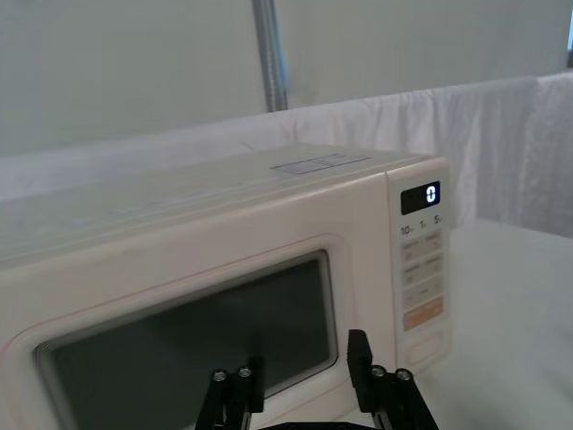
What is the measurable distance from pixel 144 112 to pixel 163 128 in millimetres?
48

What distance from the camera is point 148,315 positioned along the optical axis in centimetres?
26.4

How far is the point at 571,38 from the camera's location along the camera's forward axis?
133.6cm

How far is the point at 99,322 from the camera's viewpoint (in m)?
0.247

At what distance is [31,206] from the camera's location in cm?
40.0

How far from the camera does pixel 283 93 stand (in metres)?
0.910

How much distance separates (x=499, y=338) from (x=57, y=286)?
499 millimetres

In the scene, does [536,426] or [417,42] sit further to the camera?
[417,42]

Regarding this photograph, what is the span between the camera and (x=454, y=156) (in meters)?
0.871

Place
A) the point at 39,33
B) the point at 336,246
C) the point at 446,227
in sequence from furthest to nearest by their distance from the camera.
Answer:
the point at 39,33 > the point at 446,227 > the point at 336,246

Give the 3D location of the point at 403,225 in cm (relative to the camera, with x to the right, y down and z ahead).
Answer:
(11.3, 1.1, 36.2)

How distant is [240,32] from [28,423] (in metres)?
0.808

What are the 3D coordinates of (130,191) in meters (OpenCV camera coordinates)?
(-0.170, -0.025, 0.408)

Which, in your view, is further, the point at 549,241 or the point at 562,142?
the point at 562,142

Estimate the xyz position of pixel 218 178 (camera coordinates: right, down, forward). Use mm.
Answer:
(-75, -40, 412)

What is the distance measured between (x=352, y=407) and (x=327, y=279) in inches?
6.07

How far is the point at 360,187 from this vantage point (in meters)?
0.327

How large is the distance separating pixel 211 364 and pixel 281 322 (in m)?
0.067

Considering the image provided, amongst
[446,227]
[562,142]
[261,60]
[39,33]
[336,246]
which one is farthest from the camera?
[562,142]

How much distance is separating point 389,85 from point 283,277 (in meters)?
0.888

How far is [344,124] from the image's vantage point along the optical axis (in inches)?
28.81

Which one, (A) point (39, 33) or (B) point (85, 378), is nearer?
(B) point (85, 378)

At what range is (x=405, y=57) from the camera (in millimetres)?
1048
